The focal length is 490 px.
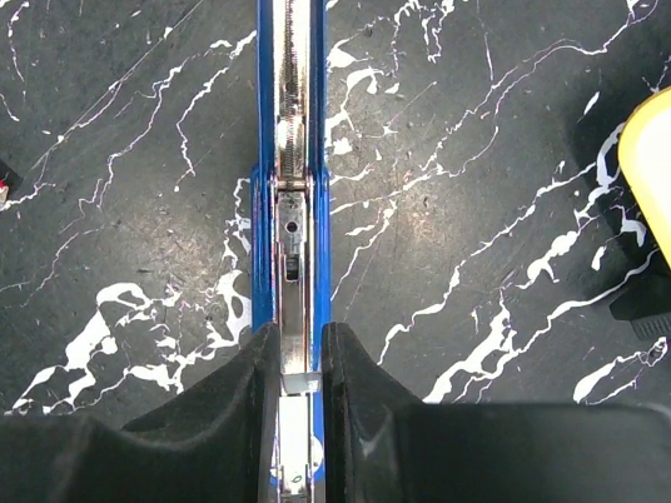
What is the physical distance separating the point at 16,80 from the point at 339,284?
5.90 inches

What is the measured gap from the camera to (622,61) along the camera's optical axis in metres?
0.209

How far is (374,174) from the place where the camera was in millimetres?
209

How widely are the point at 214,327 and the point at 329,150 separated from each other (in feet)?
0.301

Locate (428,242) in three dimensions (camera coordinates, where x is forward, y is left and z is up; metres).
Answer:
(0.218, -0.041, 0.004)

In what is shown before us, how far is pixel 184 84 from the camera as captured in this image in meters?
0.194

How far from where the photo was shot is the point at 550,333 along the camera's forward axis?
23.4cm

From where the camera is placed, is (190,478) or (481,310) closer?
(190,478)

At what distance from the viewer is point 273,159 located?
18.3 centimetres

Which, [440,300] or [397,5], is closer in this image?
[397,5]

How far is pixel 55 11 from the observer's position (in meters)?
0.184

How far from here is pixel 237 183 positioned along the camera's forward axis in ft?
0.670

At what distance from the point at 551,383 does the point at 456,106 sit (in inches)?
5.57

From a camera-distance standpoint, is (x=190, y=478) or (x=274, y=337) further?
(x=274, y=337)

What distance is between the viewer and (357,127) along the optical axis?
0.204 metres

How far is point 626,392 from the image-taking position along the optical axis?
0.246 meters

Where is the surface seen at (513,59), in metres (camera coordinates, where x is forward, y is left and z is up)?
(0.204, -0.073, 0.078)

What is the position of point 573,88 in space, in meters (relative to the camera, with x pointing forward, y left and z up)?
(0.209, -0.100, 0.068)

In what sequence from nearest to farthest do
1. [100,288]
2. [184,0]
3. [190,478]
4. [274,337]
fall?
[190,478]
[274,337]
[184,0]
[100,288]

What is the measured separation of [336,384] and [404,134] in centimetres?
13.9

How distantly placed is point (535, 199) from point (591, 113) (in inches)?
1.66

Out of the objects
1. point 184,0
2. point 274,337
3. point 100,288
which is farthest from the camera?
point 100,288

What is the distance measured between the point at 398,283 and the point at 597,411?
0.615 feet
